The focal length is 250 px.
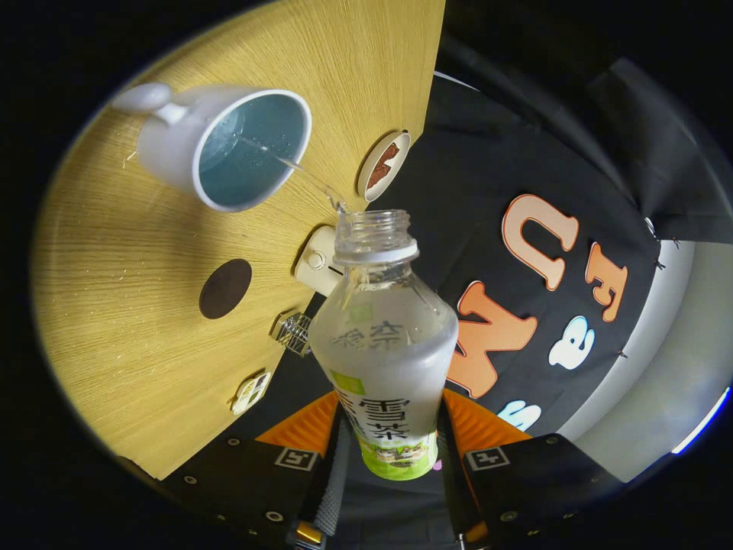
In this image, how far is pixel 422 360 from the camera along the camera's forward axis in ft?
0.254

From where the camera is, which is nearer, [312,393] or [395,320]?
[395,320]

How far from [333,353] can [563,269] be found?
3.102ft

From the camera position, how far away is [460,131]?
29.97 inches

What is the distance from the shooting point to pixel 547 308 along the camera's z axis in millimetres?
695

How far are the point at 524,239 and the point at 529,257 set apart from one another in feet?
0.232

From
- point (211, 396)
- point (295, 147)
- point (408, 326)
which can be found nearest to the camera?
point (408, 326)

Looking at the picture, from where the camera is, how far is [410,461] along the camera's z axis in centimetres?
11.4

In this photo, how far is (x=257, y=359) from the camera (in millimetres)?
636

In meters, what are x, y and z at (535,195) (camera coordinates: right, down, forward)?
(0.607, -0.349, 0.723)

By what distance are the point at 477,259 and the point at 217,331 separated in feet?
2.362

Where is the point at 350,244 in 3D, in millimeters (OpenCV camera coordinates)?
(-6, -12, 88)

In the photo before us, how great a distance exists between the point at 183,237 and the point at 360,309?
266mm

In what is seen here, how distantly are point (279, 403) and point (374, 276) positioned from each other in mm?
873

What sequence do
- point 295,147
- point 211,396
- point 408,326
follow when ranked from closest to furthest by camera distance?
point 408,326 → point 295,147 → point 211,396

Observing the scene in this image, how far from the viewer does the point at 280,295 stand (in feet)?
1.941

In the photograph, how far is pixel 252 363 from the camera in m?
0.609

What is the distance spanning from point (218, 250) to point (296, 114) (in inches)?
9.47

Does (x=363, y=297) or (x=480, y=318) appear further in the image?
(x=480, y=318)

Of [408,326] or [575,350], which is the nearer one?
[408,326]

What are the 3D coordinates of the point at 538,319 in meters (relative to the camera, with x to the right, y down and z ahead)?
(0.581, 0.171, 0.693)

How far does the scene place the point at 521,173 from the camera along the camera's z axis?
0.732m

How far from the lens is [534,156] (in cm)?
72.9
